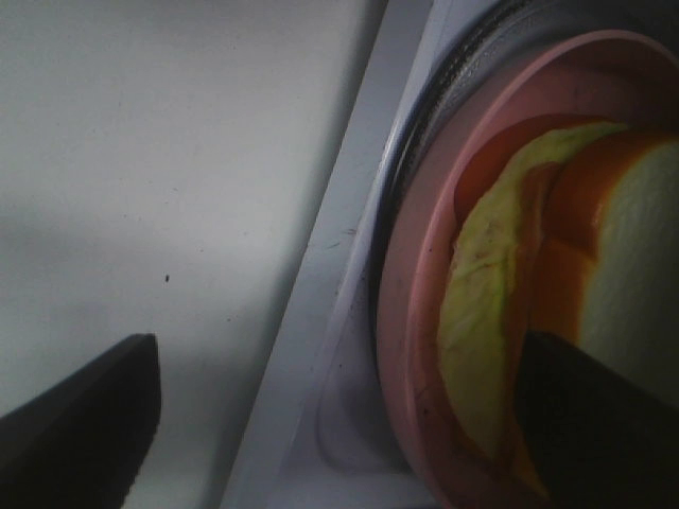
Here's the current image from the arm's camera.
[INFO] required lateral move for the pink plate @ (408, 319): right
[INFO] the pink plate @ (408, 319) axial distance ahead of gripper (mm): 45
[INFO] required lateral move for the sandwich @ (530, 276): right
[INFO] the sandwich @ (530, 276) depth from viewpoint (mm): 196
